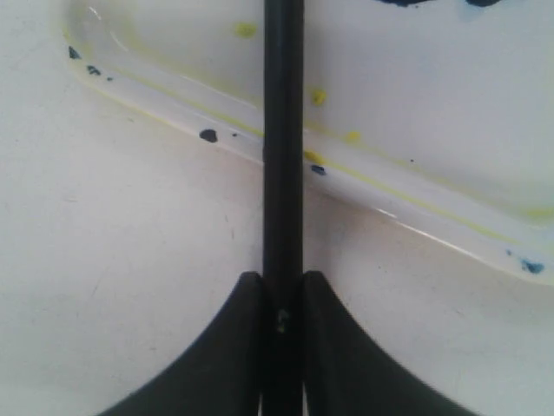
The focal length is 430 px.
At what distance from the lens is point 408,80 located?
13.9 centimetres

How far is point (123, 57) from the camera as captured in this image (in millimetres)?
136

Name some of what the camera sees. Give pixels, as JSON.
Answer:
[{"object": "brush", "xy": [283, 130]}]

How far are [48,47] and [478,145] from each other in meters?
0.14

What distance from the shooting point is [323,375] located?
7.7 cm

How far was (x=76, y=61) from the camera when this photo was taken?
5.11 inches

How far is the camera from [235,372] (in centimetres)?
7.2

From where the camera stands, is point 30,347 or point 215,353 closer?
point 215,353

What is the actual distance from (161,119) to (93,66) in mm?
27

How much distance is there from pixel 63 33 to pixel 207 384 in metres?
0.12

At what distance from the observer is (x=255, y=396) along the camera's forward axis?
0.10 m

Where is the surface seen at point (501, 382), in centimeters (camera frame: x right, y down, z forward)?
(6.4, 5.0, 12.6)

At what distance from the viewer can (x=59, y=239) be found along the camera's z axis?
0.436 feet

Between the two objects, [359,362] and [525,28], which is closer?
[359,362]

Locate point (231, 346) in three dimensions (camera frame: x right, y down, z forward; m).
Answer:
(-0.008, 0.025, 0.081)

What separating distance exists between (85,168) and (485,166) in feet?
0.41

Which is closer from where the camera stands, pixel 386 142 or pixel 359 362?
pixel 359 362

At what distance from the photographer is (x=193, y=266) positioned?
0.431 ft
